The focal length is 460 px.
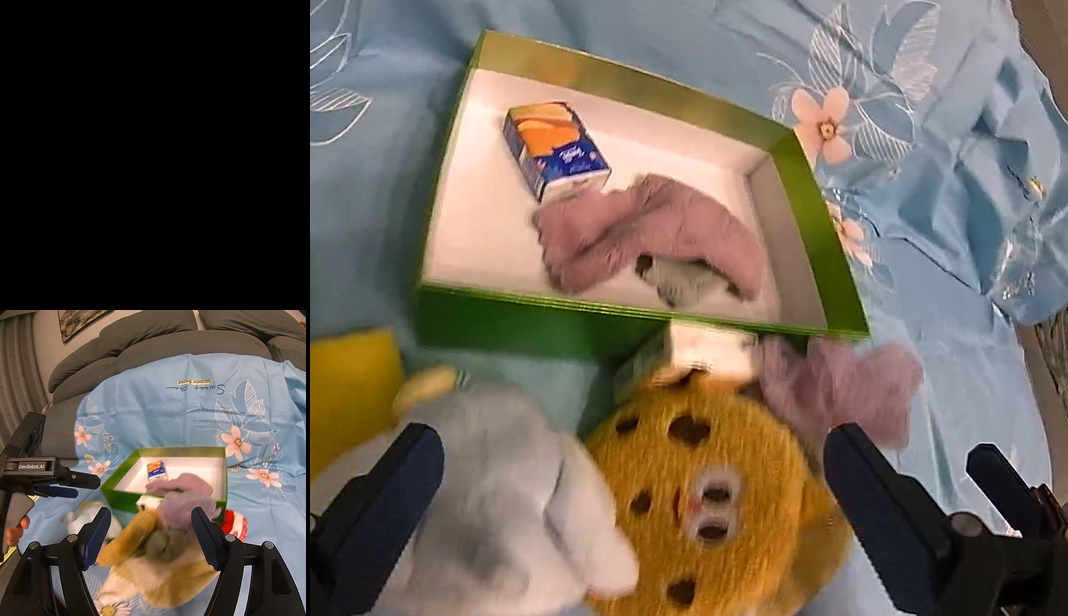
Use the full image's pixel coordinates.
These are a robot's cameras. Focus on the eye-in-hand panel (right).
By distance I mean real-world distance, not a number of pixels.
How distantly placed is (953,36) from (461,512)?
52.3 cm

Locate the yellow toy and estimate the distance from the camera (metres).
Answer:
(713, 518), 0.177 metres

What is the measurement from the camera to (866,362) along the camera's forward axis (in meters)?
0.213

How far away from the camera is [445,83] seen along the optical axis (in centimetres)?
28.3

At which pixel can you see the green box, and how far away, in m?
[518, 321], 0.197 m

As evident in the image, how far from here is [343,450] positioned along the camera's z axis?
0.474 ft

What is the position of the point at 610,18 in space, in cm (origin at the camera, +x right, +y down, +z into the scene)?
(-5.3, -21.5, 28.8)

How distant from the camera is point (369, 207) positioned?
21.9 cm

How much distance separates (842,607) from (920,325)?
36.3 cm

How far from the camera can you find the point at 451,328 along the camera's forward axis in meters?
0.193

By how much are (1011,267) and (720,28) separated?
28.98 inches

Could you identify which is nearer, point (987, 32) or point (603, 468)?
point (603, 468)

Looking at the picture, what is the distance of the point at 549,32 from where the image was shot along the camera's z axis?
0.286 metres

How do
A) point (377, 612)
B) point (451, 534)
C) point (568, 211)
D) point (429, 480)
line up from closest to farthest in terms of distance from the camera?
1. point (429, 480)
2. point (451, 534)
3. point (377, 612)
4. point (568, 211)

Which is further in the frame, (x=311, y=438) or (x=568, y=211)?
(x=568, y=211)

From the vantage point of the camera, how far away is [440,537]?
4.60 inches

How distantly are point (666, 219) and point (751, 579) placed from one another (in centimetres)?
22.2

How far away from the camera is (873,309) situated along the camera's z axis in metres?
0.435

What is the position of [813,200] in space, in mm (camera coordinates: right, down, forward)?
(101, -85, 349)
